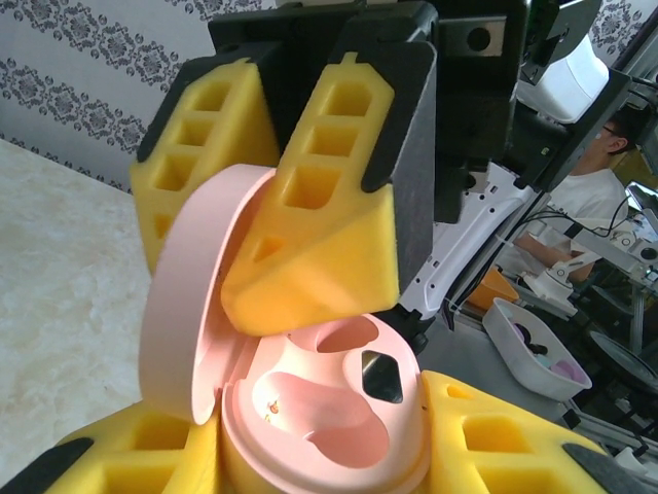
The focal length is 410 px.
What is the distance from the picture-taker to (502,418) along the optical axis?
0.231ft

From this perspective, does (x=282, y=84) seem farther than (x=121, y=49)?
No

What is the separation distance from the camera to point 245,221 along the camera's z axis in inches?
3.29

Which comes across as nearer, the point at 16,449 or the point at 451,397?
the point at 451,397

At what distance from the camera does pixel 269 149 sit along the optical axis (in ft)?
0.38

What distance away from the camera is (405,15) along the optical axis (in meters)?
0.10

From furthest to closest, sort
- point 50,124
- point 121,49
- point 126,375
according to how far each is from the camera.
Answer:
point 50,124
point 121,49
point 126,375

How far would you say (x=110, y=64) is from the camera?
0.67m

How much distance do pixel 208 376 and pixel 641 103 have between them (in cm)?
63.5

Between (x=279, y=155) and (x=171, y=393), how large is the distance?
75 mm

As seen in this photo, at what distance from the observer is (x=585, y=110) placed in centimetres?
38.4

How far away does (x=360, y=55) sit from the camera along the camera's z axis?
9.5cm

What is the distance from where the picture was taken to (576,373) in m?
0.83

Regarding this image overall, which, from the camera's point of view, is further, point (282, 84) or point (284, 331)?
point (282, 84)

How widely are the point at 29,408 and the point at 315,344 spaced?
37.2cm

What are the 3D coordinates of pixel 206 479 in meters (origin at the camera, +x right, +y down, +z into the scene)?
(-0.017, 0.033, 0.057)

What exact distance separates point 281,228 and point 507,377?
848mm

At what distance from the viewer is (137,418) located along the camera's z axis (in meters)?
0.07

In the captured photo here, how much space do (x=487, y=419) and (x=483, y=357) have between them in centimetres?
83.2

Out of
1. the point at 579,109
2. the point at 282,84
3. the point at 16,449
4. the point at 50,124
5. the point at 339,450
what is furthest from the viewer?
the point at 50,124

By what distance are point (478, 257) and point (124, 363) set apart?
0.67m

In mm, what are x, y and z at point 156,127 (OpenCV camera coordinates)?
(-44, -33, 107)

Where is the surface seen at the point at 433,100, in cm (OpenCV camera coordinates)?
(2.5, -3.4, 9.2)
